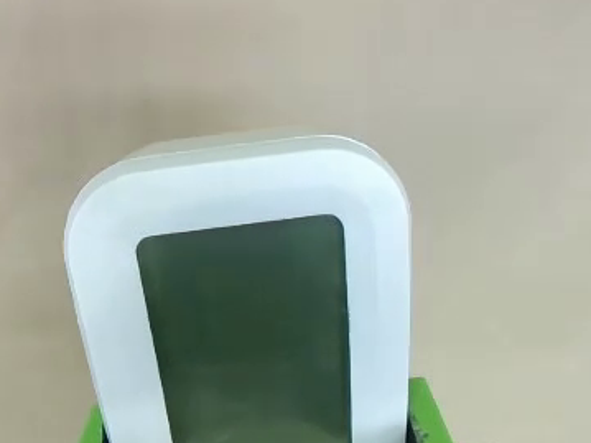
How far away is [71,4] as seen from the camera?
0.822 feet

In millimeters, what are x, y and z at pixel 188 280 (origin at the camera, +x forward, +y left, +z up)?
(108, 20, -11)

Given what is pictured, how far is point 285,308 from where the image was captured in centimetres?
11.2

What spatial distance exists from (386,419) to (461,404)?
0.799 feet

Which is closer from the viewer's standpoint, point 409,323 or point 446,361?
point 409,323

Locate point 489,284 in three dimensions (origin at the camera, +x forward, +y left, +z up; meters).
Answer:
(0.319, -0.109, -0.034)

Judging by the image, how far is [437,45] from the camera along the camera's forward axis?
10.96 inches

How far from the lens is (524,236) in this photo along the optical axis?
1.030ft

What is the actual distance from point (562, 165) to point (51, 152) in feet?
0.87

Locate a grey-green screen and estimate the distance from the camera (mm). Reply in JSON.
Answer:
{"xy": [247, 397], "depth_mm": 116}

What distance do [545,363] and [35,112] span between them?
1.054 feet

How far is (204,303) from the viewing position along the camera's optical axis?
109 millimetres

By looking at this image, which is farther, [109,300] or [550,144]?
[550,144]

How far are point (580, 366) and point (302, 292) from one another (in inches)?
12.09

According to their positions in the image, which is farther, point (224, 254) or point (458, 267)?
point (458, 267)

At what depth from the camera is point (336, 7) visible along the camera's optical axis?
267 millimetres

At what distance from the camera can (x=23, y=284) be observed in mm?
286

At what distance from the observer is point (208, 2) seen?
0.850 ft
